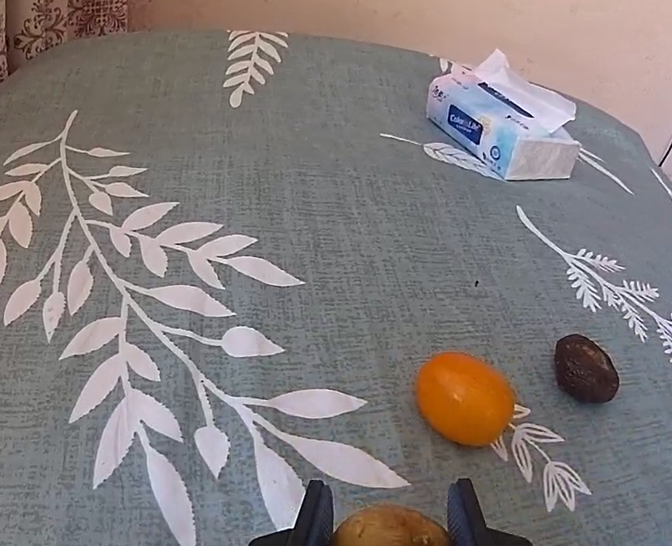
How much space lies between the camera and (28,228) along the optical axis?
0.859 feet

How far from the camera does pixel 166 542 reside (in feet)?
0.505

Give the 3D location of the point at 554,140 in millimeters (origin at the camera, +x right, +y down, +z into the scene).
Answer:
(185, -122, 401)

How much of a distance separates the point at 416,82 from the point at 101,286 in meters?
0.404

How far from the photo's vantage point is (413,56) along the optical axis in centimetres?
55.2

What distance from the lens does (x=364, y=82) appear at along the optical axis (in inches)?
19.40

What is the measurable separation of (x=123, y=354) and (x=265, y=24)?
1.062 m

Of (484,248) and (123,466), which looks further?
(484,248)

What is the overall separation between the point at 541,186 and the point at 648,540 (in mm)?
312

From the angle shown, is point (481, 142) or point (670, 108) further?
point (670, 108)

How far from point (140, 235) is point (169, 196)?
41 millimetres

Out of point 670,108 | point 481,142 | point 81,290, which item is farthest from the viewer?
point 670,108

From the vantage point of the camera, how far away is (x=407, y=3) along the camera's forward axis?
1.068 meters

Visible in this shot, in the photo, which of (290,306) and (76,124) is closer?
(290,306)

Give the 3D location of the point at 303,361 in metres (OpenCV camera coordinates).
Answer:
(-0.015, 0.040, 0.230)

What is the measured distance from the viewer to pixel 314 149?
0.380 meters

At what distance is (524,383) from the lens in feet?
0.795

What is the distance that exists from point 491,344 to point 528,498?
9.1 cm

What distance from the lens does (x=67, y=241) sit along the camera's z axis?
0.262 m

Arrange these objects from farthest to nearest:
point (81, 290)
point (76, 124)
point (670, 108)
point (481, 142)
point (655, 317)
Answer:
point (670, 108) → point (481, 142) → point (76, 124) → point (655, 317) → point (81, 290)

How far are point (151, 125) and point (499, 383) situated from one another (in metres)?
0.328

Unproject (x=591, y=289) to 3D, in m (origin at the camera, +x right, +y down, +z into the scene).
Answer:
(0.175, 0.006, 0.315)

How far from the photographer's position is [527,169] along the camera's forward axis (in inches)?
16.07
